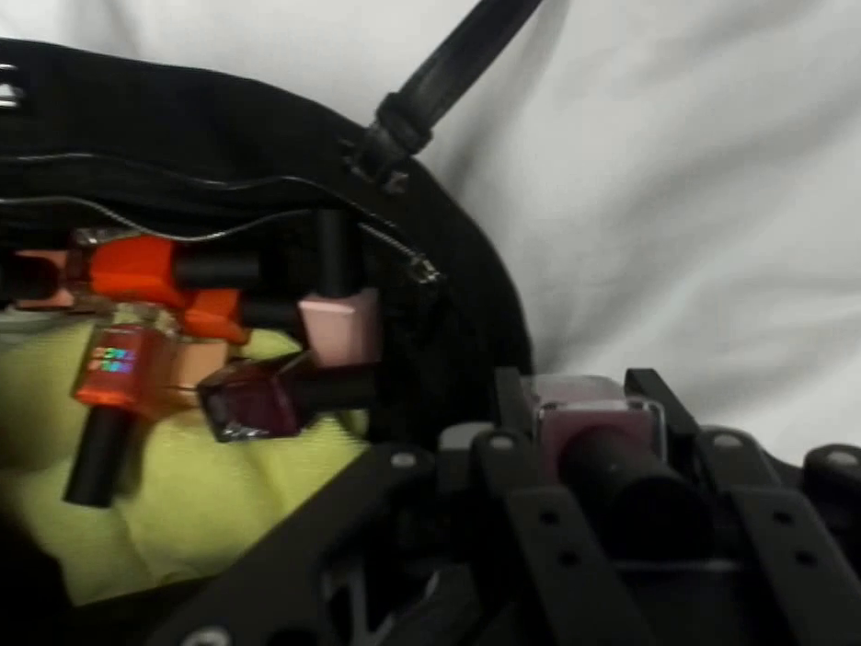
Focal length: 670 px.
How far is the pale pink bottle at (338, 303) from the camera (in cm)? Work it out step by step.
True span ≈ 6.1 cm
Edge pixels: (331, 209), (343, 364)
Span in pixels = √((343 - 331)² + (364 - 209)²) = 155 px
Distance = focal length · true span / span in pixels = 670 · 6.1 / 155 = 26.4 cm
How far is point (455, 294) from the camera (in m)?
0.241
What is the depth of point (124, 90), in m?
0.219
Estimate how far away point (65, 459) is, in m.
0.286
